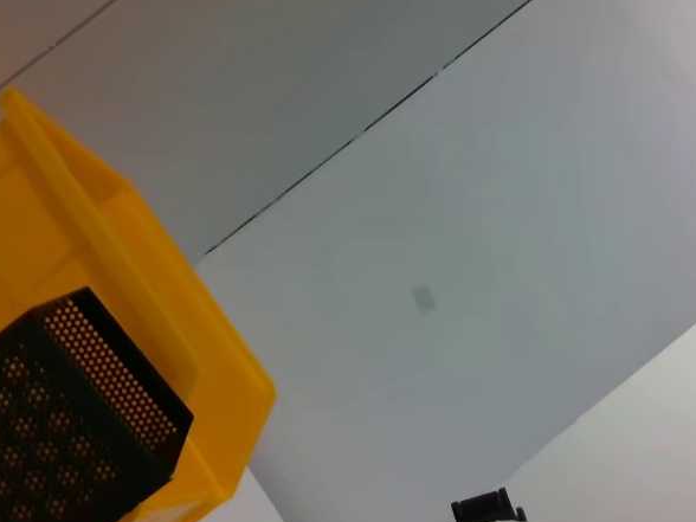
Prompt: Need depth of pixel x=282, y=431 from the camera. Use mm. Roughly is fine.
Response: 790mm

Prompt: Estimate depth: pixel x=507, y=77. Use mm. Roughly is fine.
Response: 845mm

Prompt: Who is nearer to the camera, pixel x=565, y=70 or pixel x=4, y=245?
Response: pixel x=4, y=245

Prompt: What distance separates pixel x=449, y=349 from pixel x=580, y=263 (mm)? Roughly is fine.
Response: 173mm

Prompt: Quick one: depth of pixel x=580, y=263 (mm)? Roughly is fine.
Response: 798mm

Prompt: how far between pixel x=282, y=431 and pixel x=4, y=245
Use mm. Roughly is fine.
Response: 488mm

